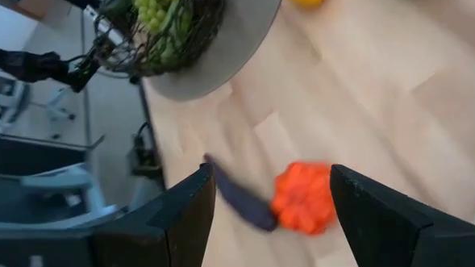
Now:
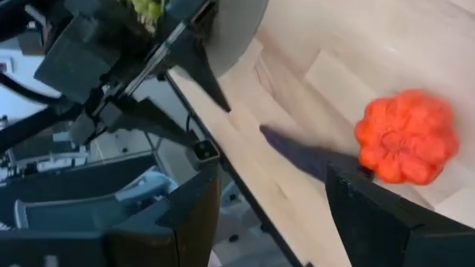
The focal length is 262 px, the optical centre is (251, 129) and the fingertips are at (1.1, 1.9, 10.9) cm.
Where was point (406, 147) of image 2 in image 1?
[304, 202]
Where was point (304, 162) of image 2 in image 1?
[230, 195]
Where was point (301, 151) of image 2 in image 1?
[230, 185]
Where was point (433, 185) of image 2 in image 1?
[317, 238]
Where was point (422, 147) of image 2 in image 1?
[314, 206]
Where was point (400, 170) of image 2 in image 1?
[296, 219]
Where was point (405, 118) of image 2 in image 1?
[310, 181]
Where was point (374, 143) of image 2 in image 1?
[285, 193]
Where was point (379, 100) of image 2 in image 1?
[298, 162]
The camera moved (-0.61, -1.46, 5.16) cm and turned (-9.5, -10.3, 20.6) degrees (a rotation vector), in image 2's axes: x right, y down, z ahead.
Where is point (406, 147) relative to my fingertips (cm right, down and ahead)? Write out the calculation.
Match in image 1: (304, 202)
Lens distortion: small
Without the rotation = (304, 202) rotated by (9.5, 10.3, -20.6) degrees = (368, 128)
Disparity in x = 368 - 406 = -38 px
Pixels from centre = 368 - 251 = 117 px
Depth = (focal length × move right - pixels from centre × move ahead) / disparity = (262 × (-0.61) - 117 × 5.16) / (-38) = (-159.82 - 603.72) / (-38) = -763.54 / (-38) = 20.1 cm
Right of the camera = (x - centre x) × depth / focal length = (406 - 251) × 20.1 / 262 = 11.9 cm
Down from the camera = (y - centre y) × depth / focal length = (147 - 129) × 20.1 / 262 = 1.4 cm
Offset = (right, down, depth) - fingertips = (11.9, 1.4, 20.1) - (1.1, 1.9, 10.9) = (10.8, -0.5, 9.2) cm
Is that point where the fingertips would close? no
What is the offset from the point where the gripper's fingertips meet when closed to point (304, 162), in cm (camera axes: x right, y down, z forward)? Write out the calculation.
Match in image 1: (230, 195)
Lens distortion: small
Without the rotation = (230, 195) rotated by (9.5, 10.3, -20.6) degrees = (293, 146)
Disparity in y = 146 - 162 = -16 px
Pixels from centre = 146 - 129 = 17 px
Depth = (focal length × move down - pixels from centre × move ahead) / disparity = (262 × (-1.46) - 17 × 5.16) / (-16) = (-382.52 - 87.72) / (-16) = -470.24 / (-16) = 29.4 cm
Right of the camera = (x - centre x) × depth / focal length = (304 - 251) × 29.4 / 262 = 5.9 cm
Down from the camera = (y - centre y) × depth / focal length = (162 - 129) × 29.4 / 262 = 3.7 cm
Offset = (right, down, depth) - fingertips = (5.9, 3.7, 29.4) - (1.1, 1.9, 10.9) = (4.8, 1.8, 18.5) cm
Is that point where the fingertips would close? no
